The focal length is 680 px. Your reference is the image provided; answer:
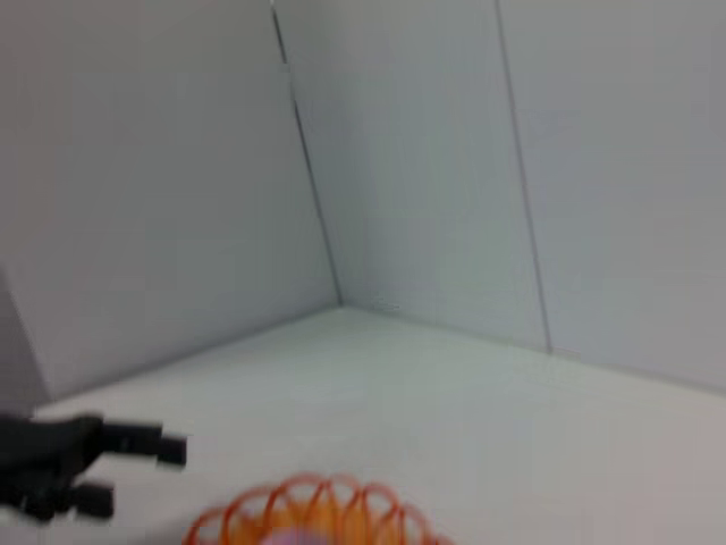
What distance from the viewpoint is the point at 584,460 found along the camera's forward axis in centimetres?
45.9

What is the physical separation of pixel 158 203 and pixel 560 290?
20.14 inches

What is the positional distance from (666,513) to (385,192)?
0.510 m

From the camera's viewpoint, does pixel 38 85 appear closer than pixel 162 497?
No

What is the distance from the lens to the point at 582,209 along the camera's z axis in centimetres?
56.2

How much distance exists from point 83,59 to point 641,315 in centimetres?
66.6

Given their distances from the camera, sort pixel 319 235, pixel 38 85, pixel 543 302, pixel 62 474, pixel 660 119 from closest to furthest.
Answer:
pixel 62 474 < pixel 660 119 < pixel 543 302 < pixel 38 85 < pixel 319 235

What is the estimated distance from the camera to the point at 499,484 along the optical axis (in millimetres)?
451

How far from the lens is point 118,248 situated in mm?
840

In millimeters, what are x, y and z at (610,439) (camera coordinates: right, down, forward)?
(166, 115, 479)

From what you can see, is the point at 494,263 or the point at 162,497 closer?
the point at 162,497

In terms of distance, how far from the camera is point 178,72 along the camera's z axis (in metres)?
0.863

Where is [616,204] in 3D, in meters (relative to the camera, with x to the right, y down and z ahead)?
(0.190, -0.053, 0.533)

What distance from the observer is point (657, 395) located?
529 mm

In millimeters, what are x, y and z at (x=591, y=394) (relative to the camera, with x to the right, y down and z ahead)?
(177, 96, 554)

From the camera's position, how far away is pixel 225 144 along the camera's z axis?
2.962ft

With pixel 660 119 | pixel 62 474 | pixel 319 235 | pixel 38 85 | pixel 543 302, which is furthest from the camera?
pixel 319 235

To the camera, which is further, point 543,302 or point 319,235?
point 319,235

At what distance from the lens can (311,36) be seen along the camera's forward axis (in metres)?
0.864

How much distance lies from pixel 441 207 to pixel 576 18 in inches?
10.20

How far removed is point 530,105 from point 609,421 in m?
0.263

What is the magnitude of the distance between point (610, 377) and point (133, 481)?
0.400m

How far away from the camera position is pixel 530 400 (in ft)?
1.858
